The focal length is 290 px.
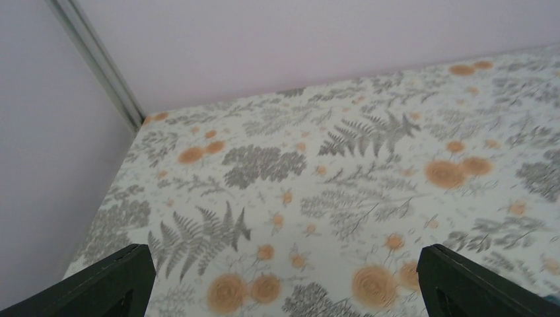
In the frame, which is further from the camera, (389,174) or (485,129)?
(485,129)

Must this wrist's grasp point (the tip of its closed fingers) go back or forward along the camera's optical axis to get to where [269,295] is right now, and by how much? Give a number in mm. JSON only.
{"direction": "forward", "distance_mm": 186}

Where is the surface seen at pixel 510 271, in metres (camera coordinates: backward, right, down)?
(-0.260, 0.211, 0.105)

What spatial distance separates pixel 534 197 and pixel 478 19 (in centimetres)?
33.8

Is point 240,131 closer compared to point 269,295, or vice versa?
point 269,295

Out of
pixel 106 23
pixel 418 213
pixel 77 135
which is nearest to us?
pixel 418 213

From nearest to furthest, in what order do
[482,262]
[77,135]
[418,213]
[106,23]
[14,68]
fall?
1. [482,262]
2. [418,213]
3. [14,68]
4. [77,135]
5. [106,23]

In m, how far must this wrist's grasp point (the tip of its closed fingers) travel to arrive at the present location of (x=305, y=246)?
0.228

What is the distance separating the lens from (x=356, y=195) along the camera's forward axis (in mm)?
350

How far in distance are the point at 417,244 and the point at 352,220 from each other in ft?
0.226

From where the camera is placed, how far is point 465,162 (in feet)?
1.173

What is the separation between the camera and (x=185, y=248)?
33.5 centimetres

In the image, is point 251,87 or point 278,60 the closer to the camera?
point 278,60

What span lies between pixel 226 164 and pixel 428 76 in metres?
0.389

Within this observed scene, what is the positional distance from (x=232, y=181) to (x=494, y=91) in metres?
0.433

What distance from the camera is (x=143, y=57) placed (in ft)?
1.699

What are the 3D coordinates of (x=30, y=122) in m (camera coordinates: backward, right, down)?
(-0.373, -0.331, -0.046)

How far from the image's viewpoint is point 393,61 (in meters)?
0.535

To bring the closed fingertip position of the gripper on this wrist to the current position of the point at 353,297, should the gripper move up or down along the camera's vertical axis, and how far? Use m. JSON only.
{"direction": "down", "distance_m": 0.097}

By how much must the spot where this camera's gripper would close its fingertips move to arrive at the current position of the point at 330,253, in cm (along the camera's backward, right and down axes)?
(-20.6, 5.0, 6.7)

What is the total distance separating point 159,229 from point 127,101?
1.051 feet

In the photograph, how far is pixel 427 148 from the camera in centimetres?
38.7

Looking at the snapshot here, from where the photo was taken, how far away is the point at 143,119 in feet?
1.991

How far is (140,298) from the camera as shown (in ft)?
0.293

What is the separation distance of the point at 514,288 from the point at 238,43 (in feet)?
1.690

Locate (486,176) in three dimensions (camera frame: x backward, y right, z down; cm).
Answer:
(-33.9, 24.5, 2.2)

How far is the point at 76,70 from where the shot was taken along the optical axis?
18.16 inches
